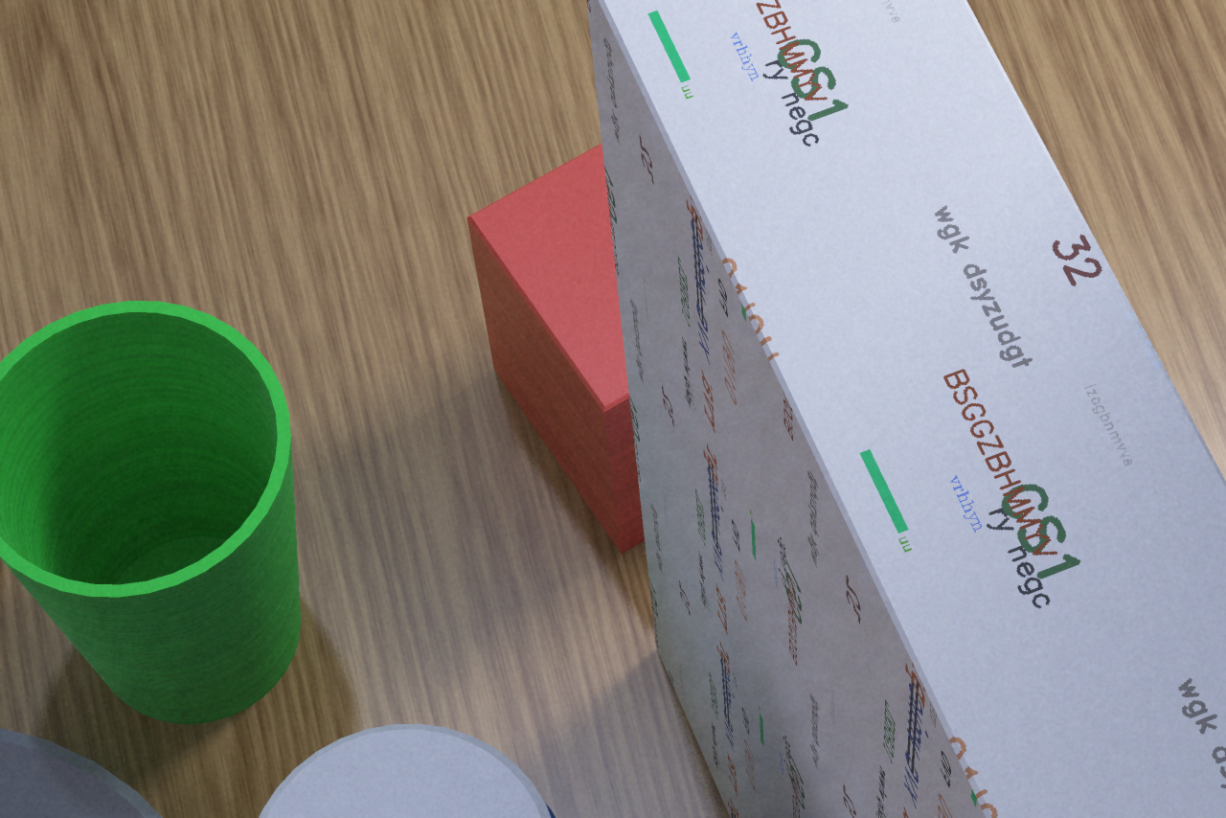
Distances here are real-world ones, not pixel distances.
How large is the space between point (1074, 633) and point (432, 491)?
35.9 cm

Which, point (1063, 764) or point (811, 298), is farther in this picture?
point (811, 298)

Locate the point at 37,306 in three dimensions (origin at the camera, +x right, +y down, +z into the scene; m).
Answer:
(-0.150, -0.027, 0.889)

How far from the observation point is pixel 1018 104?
0.562 meters

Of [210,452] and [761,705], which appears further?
[210,452]

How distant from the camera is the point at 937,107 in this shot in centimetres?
56.3

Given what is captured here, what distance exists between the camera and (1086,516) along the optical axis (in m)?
0.527

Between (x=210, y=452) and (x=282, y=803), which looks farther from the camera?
(x=210, y=452)

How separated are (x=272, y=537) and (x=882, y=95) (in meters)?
0.245

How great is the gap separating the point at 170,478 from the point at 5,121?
14.1 cm

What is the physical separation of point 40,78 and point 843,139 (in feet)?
1.352

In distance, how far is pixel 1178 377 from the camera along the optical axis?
33.88 inches

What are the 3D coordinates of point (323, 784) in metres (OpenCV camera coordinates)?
(-0.057, 0.074, 0.669)

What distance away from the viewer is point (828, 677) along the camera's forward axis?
59.9 cm

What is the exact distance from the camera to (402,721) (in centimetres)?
82.8

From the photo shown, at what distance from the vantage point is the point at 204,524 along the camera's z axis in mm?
845

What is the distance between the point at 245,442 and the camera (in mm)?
802
